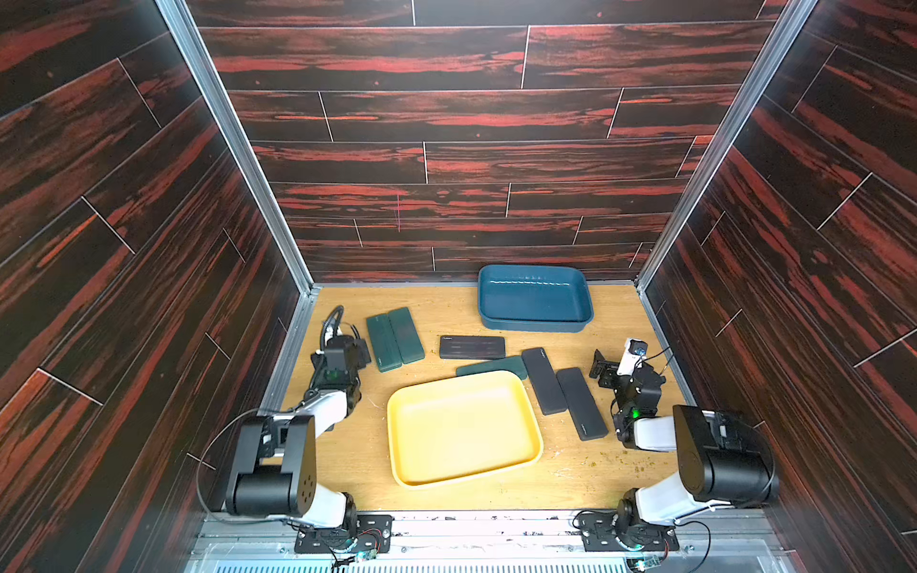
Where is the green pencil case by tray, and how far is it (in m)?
(516, 363), 1.029 m
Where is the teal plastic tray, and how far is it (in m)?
(542, 299), 1.166 m
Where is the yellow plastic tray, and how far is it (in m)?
(459, 429), 0.887 m
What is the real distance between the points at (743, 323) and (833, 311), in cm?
19.1
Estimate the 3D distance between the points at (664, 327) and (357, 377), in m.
0.968
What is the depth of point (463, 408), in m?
0.925
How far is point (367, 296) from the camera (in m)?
1.203
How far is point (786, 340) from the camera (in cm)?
70.9
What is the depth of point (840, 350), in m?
0.611
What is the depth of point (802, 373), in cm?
67.7
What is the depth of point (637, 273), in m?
1.227
